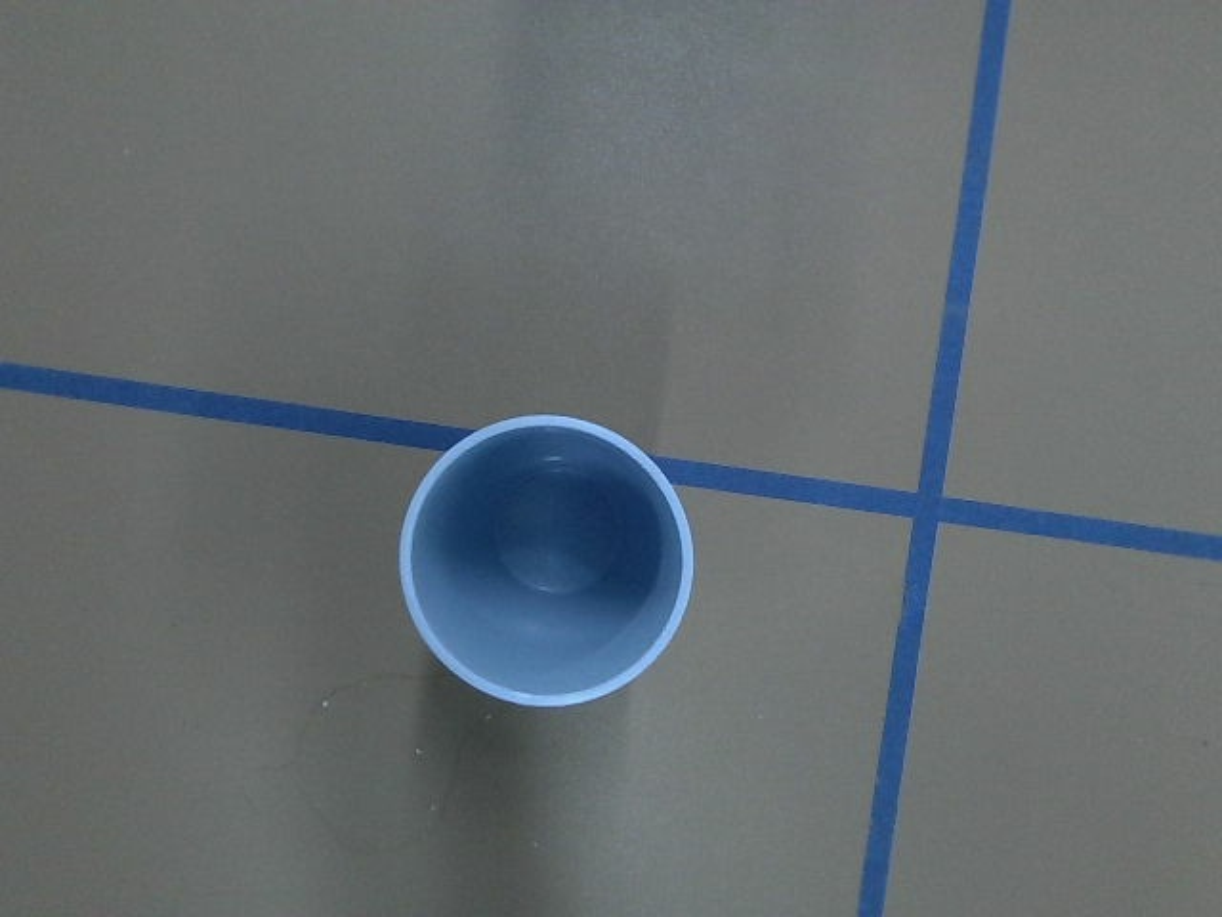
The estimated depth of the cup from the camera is 34.3 cm.
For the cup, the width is 8.0 cm.
